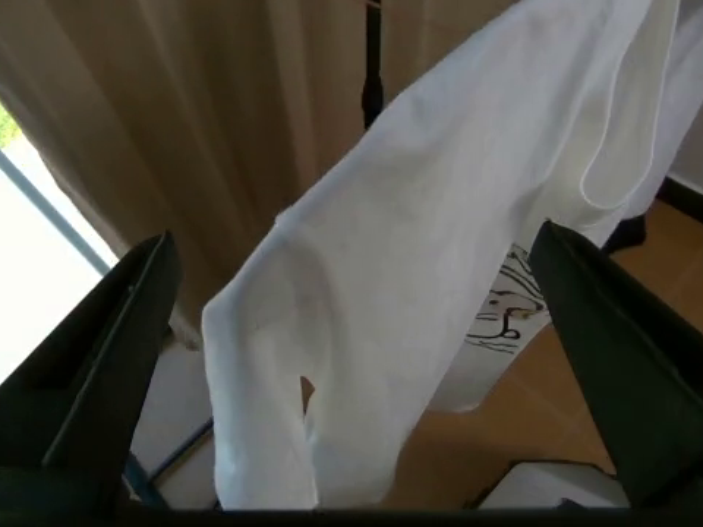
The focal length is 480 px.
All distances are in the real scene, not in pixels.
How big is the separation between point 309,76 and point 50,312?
3.119 feet

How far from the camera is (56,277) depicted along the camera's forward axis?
1.216 meters

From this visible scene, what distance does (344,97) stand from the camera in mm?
1075

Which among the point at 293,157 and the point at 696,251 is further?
the point at 696,251

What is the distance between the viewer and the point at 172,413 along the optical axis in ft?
4.225

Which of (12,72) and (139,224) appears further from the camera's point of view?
(139,224)

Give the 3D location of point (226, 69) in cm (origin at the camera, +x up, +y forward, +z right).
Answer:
(33.3, 81.0, -21.6)

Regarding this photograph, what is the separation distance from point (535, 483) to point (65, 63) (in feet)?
3.546

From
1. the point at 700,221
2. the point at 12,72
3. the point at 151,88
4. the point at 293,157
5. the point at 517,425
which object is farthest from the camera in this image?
the point at 700,221

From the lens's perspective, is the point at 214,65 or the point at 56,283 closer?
the point at 214,65

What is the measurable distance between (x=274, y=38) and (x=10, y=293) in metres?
0.918

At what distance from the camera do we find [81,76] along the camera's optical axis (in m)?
0.648

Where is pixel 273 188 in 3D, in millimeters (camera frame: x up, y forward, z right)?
(178, 1124, -186)

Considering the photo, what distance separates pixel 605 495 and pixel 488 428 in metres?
0.355

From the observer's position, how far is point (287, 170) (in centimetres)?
107.7

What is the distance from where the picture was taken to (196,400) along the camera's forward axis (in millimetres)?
1305

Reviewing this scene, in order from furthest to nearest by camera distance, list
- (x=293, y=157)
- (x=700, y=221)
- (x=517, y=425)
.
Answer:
(x=700, y=221)
(x=517, y=425)
(x=293, y=157)

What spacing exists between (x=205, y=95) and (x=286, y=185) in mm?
335

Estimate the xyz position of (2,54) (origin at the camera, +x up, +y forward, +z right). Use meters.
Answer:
(0.246, 0.536, -0.410)

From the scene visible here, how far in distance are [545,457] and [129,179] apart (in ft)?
3.789

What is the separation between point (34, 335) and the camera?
4.125ft

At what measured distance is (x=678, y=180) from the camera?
61.15 inches

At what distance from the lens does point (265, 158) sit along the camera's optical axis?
1030 mm
